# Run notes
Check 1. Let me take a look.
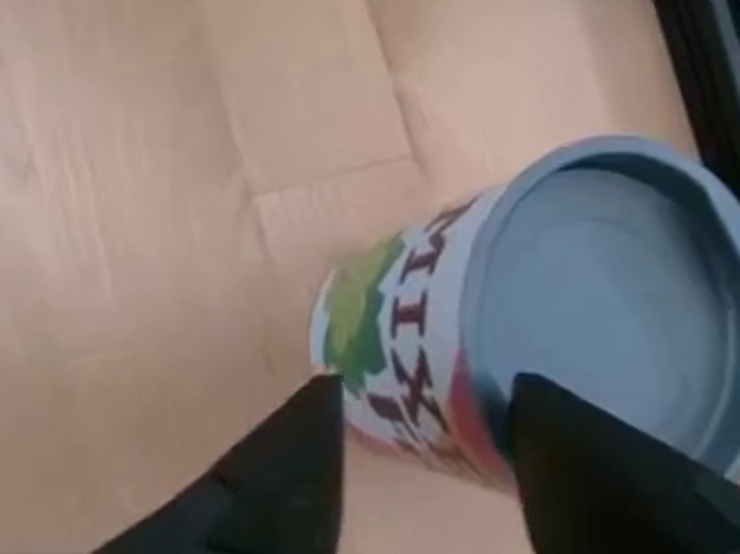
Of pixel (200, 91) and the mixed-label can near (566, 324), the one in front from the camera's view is the mixed-label can near (566, 324).
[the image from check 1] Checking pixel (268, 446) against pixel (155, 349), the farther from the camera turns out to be pixel (155, 349).
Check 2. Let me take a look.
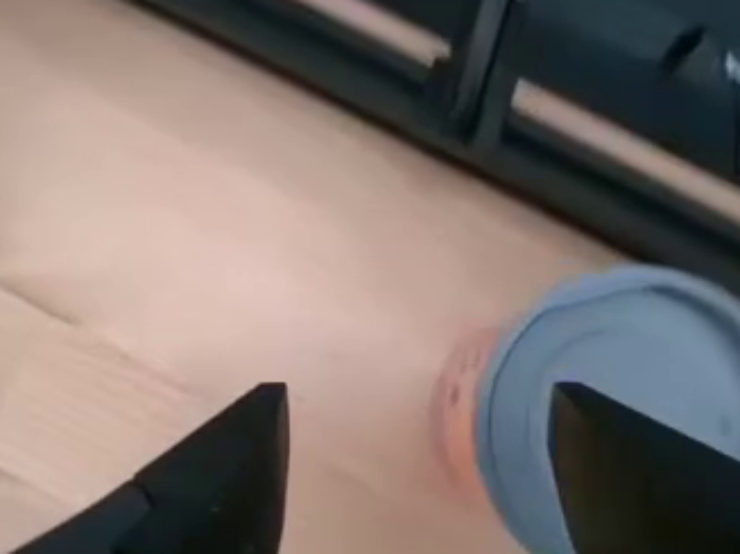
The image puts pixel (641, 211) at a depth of 8.8 inches.
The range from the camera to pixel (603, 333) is 6.0 inches.
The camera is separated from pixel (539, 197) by 9.1 inches.
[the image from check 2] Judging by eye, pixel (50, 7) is 9.6 inches from the camera.
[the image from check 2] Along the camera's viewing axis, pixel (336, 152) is 9.4 inches out.
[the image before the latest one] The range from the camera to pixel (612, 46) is 9.0 inches.
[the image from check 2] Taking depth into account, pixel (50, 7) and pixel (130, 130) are 2.0 inches apart.
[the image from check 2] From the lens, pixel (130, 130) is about 9.4 inches away.
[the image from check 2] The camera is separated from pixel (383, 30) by 9.0 inches.
